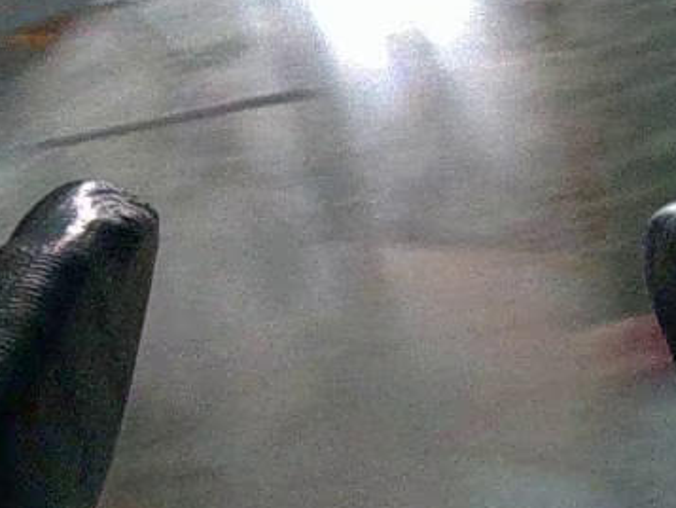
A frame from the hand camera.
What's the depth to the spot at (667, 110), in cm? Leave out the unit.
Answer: 28.2
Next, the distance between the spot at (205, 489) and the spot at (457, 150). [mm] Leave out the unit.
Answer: 469
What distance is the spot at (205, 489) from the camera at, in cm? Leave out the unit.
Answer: 80.3
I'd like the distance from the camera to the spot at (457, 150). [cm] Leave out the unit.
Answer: 91.8
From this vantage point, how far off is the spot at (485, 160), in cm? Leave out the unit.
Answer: 89.2
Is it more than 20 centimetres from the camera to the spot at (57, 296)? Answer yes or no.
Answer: No.
